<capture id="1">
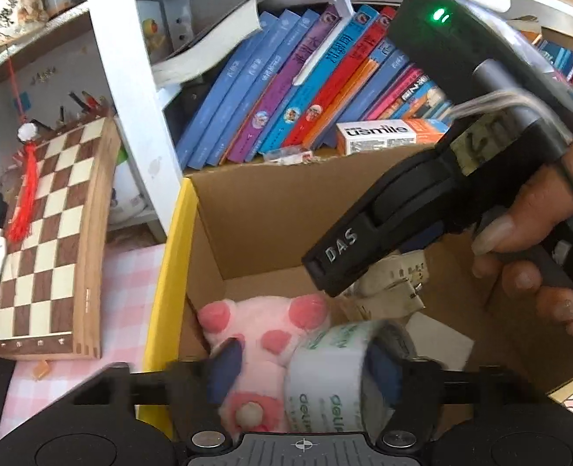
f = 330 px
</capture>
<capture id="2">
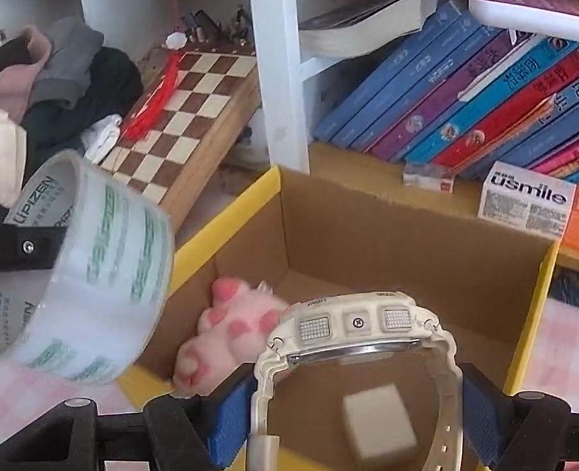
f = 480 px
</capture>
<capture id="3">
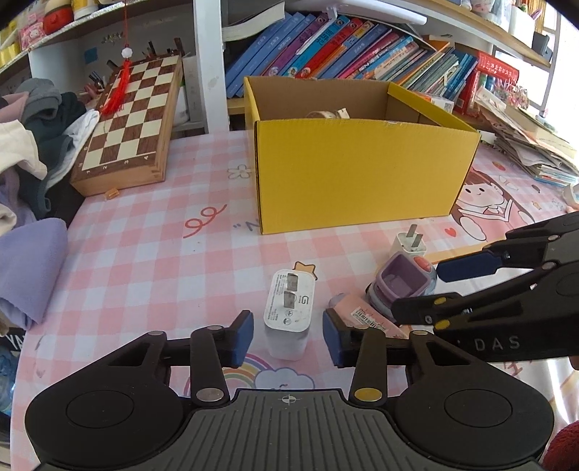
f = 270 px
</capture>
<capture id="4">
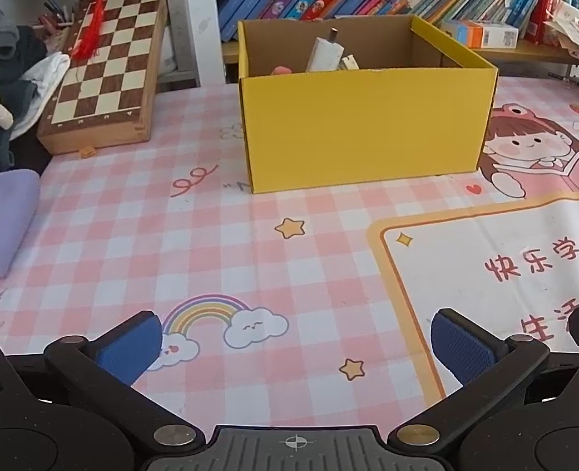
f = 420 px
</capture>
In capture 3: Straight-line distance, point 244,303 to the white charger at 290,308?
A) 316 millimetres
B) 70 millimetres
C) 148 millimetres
B)
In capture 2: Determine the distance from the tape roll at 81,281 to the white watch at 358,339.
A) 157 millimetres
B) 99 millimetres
B)
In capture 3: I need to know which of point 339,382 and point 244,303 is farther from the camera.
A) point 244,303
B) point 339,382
A)
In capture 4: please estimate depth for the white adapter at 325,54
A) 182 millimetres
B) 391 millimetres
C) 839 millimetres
B)
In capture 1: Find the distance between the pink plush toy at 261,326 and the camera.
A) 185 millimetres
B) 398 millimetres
A)
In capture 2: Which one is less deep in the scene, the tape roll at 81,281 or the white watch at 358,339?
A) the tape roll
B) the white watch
B)
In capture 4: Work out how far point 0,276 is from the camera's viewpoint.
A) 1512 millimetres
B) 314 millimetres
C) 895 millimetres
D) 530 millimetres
B)
